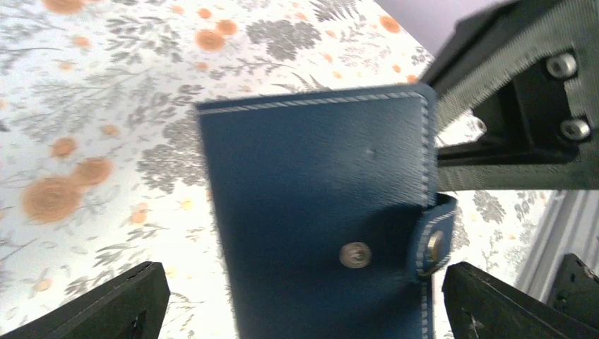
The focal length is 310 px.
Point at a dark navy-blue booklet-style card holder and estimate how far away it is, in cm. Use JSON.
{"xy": [321, 158], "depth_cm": 9.2}
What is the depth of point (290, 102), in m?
0.092
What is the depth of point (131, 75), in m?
0.370
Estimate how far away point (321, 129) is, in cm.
9.1
